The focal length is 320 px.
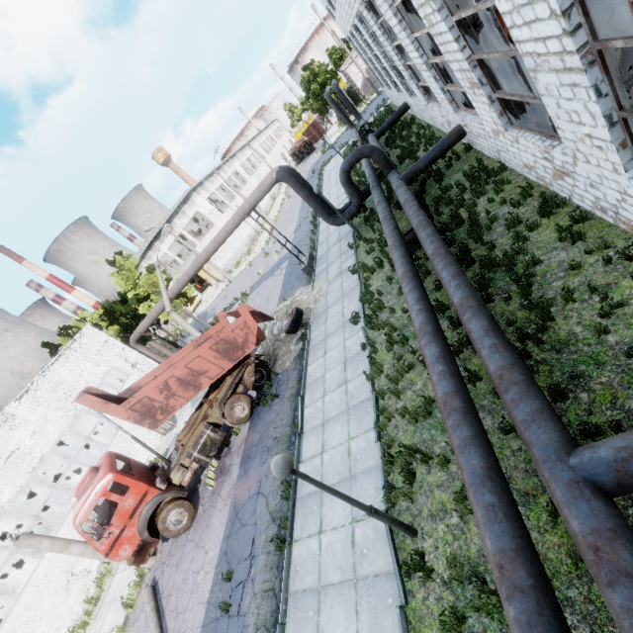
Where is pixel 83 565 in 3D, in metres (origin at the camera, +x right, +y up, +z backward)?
(-11.00, -11.75, -14.95)

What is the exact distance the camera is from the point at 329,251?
1894cm

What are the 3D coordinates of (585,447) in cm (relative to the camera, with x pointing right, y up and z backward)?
(335, -164, -395)

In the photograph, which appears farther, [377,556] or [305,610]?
[305,610]

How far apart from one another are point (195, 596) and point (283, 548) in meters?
3.99

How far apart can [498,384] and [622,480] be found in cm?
184

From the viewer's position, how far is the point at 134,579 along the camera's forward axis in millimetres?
12656

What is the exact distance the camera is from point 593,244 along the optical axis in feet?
21.5

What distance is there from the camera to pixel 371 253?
1459 centimetres

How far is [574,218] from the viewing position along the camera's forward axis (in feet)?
23.9

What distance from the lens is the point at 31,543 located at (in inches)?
406

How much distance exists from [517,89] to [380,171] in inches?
439

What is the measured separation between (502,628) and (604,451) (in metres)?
2.93

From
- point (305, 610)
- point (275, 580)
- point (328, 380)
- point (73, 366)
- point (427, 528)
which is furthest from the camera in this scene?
point (73, 366)

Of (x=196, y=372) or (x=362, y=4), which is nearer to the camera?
(x=196, y=372)

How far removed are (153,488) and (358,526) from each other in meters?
8.15

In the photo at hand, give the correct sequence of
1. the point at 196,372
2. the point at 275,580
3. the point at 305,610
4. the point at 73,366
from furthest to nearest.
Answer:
1. the point at 73,366
2. the point at 196,372
3. the point at 275,580
4. the point at 305,610

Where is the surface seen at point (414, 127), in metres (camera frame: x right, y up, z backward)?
(6.64, 12.78, -21.36)

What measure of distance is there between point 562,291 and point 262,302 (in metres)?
18.8

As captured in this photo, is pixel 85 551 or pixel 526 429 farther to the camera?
pixel 85 551

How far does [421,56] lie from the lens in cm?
1127

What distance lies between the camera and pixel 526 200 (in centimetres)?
913

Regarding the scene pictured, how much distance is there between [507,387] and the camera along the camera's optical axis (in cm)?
500
